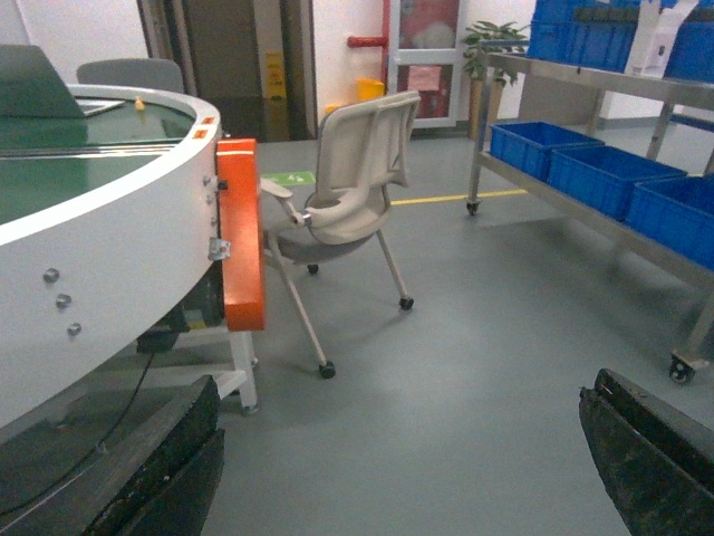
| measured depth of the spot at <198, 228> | 88.5 cm |
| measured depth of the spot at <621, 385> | 9.3 cm |
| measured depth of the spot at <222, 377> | 128.3 cm |
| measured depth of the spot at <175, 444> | 8.0 cm |
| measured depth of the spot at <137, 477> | 7.0 cm |
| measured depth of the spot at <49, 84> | 121.7 cm |
